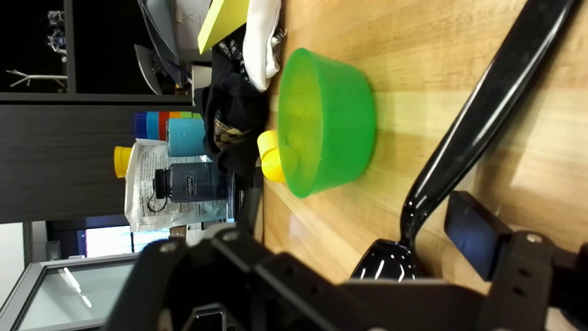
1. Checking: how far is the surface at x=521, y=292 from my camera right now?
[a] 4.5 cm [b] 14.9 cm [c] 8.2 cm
c
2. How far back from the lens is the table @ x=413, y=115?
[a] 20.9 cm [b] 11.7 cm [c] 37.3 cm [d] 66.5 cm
a
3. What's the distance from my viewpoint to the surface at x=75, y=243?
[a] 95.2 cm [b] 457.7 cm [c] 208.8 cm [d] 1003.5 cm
b
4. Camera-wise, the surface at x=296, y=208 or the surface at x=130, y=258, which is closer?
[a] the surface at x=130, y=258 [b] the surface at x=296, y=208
b
